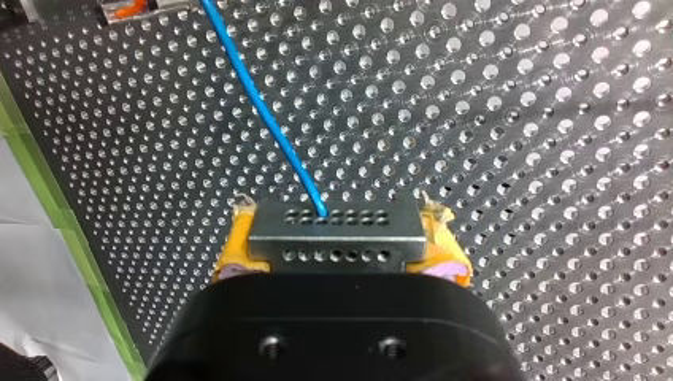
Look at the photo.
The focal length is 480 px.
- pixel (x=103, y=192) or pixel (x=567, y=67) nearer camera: pixel (x=567, y=67)
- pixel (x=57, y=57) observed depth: 44.2 centimetres
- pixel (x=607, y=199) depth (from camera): 30.4 centimetres
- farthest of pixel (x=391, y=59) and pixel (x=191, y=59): pixel (x=191, y=59)
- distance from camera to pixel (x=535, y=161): 31.1 centimetres
